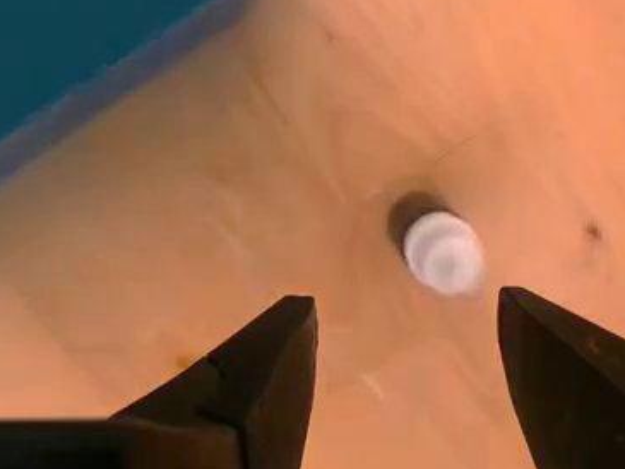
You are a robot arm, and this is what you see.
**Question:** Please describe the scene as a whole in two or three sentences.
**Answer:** A light brown wooden surface, marked with grain and a few darker spots, fills most of the view, and a small whitish object with a round top rests on it to the right of centre. Two dark gripper fingers extend into the view from the lower left and lower right. A blue area with a greyish border occupies the upper left corner.

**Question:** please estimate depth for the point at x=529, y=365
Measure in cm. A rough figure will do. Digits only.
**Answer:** 9

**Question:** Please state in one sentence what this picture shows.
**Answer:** The picture shows a small whitish, round-topped object on a light wooden surface, with dark gripper fingers visible at the lower edge.

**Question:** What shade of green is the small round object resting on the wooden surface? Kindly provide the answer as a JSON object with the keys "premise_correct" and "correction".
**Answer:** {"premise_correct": false, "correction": "The small round object is not green; it is whitish."}

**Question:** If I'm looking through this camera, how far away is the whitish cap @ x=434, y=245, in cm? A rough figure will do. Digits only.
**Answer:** 13

